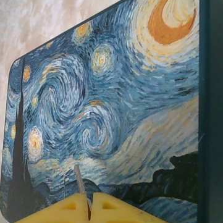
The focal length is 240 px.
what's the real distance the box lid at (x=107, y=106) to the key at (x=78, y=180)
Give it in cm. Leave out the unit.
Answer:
4
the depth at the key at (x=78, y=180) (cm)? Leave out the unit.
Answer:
11
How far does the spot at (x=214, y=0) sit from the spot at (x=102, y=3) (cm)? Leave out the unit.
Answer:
18
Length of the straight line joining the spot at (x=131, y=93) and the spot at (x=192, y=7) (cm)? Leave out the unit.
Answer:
4
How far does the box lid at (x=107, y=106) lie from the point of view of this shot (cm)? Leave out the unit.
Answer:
11
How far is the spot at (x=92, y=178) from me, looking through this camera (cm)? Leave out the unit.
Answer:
11
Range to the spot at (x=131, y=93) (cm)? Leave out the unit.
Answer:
10
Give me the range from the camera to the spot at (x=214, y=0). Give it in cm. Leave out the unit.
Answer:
8
